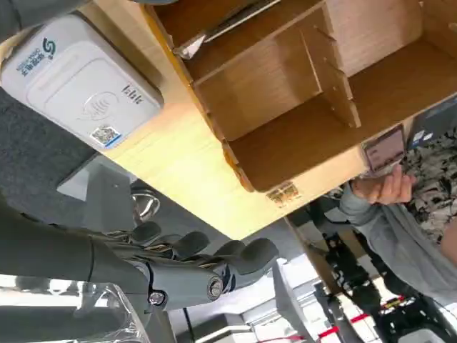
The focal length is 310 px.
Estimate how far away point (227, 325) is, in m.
4.683
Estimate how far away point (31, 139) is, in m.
1.220
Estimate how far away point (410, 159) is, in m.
0.742
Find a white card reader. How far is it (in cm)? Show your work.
Position in the image: (83, 86)
Opposite edges: (27, 37), (127, 134)
Apparent size = √((127 − 27)² + (134 − 37)²) = 139 px
Actual size ≈ 12.1 cm
Depth = focal length × actual size / apparent size = 310 × 12.1 / 139 = 27.0 cm
